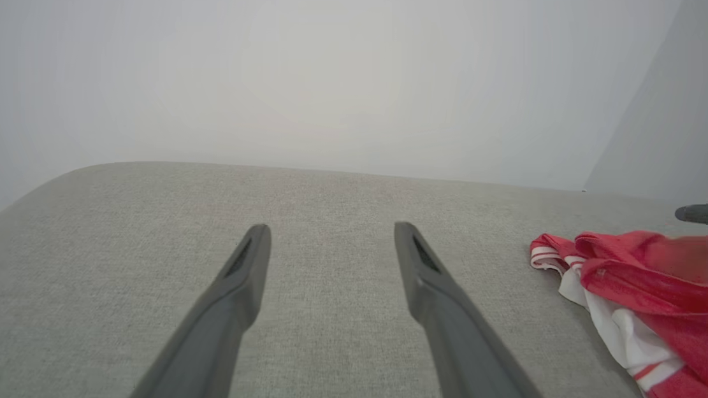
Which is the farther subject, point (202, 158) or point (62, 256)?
point (202, 158)

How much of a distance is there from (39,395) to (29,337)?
5.0 cm

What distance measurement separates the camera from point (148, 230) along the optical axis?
296 millimetres

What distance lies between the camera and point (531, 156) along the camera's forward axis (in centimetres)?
68.7

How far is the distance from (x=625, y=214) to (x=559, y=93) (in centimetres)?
30.5

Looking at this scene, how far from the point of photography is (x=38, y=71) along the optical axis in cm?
47.9

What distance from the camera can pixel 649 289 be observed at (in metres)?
0.221

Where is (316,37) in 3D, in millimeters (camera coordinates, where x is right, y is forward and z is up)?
(-63, 508, 277)

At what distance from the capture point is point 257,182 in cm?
39.8

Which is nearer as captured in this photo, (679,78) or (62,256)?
(62,256)

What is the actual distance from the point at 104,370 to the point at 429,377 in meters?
0.205

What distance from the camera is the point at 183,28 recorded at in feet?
1.557

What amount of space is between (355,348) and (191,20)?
539 millimetres

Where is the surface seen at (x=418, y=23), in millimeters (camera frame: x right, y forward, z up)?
(111, 516, 301)

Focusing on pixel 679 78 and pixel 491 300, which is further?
pixel 679 78

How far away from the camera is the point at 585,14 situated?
21.18 inches

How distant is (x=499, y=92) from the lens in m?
0.601
